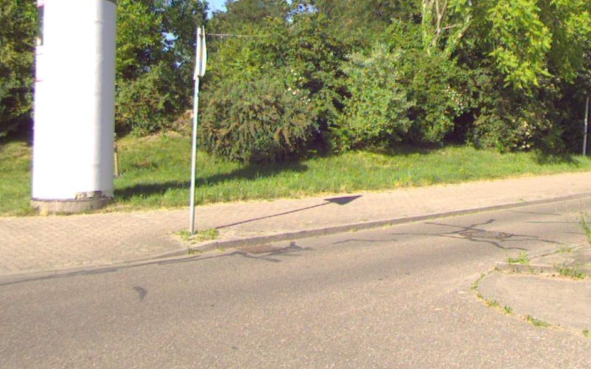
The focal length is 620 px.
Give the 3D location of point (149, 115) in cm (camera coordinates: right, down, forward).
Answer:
(-465, -213, 1975)

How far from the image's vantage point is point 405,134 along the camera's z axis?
69.5 feet

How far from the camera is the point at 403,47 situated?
855 inches

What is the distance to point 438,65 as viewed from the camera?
68.7 feet

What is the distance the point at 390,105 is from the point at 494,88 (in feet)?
19.3

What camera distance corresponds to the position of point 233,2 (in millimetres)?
71071

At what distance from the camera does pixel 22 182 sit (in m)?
13.3

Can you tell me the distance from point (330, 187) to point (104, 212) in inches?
207

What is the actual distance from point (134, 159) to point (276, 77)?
15.4ft

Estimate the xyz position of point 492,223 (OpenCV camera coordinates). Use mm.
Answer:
(3233, 612, 10135)

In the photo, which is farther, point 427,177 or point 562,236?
point 427,177

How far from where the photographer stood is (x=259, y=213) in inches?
410

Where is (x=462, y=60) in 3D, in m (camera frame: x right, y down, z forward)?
(6.18, -4.37, 22.21)

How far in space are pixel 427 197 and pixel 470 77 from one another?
1102cm

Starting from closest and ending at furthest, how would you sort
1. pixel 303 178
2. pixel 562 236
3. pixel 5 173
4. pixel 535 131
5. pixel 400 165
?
1. pixel 562 236
2. pixel 303 178
3. pixel 5 173
4. pixel 400 165
5. pixel 535 131

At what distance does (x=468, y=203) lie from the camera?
12.4 meters

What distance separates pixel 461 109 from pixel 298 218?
1520 centimetres

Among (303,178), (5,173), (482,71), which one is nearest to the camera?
(303,178)

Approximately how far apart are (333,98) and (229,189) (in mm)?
10798

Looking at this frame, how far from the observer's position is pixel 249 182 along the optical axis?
13.2 m

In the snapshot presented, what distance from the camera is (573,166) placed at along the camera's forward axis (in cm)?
2164

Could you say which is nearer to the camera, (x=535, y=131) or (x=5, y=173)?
(x=5, y=173)

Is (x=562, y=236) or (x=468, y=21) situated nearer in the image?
(x=562, y=236)
